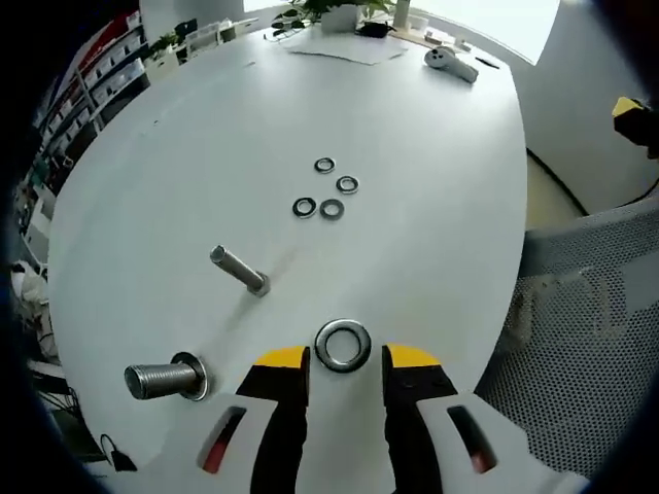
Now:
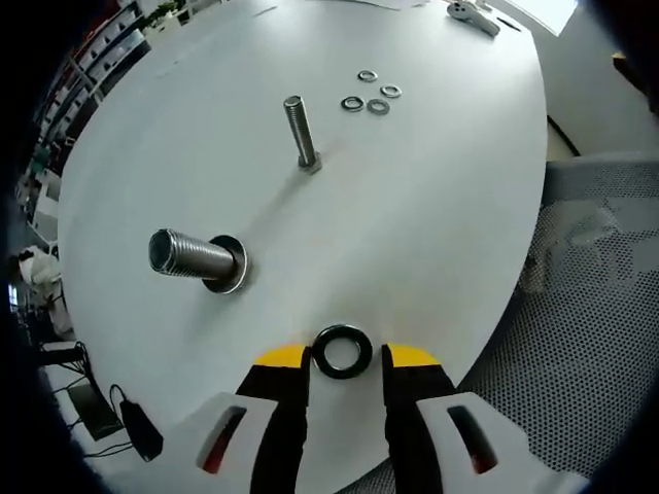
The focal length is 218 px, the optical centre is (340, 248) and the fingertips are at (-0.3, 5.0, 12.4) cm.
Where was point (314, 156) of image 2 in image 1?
[261, 282]
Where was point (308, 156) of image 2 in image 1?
[254, 284]
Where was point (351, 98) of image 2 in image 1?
[304, 199]
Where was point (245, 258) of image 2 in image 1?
[205, 375]
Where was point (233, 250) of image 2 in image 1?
[194, 365]
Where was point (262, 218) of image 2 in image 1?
[219, 337]
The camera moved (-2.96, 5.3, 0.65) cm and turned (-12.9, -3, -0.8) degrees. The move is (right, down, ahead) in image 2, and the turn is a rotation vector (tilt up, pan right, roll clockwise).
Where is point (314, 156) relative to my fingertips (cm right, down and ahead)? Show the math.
Match in image 1: (261, 282)
Lens distortion: too large to triangulate
Depth by eye ≈ 13.9 cm
Right of the camera ≈ -1.8 cm
Down from the camera ≈ -6.3 cm
From the fingertips = (right, down, depth) − fingertips = (-1.8, -6.3, 13.9) − (-0.3, 5.0, 12.4) = (-1.5, -11.3, 1.5) cm
Is that point where the fingertips would close? no
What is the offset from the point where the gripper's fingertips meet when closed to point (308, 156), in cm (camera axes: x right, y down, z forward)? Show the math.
Match in image 1: (254, 284)
Lens distortion: too large to triangulate
Depth by eye ≈ 13.5 cm
Right of the camera ≈ -2.2 cm
Down from the camera ≈ -6.1 cm
From the fingertips = (right, down, depth) − fingertips = (-2.2, -6.1, 13.5) − (-0.3, 5.0, 12.4) = (-1.9, -11.1, 1.1) cm
Is that point where the fingertips would close? no
